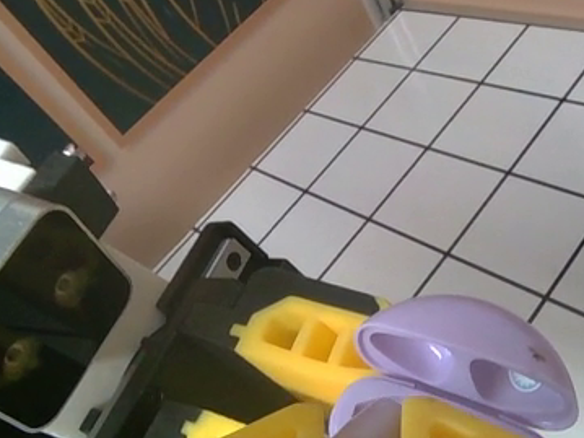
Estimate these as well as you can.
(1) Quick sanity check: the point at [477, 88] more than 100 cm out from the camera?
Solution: No.
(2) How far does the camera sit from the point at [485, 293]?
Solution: 51.6 cm.
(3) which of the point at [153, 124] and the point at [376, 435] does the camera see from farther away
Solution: The point at [153, 124].
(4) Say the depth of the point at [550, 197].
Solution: 54.2 cm.
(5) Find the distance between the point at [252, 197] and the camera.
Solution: 74.5 cm.
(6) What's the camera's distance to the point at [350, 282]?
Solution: 59.4 cm.
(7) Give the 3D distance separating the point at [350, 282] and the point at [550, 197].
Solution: 19.4 cm.
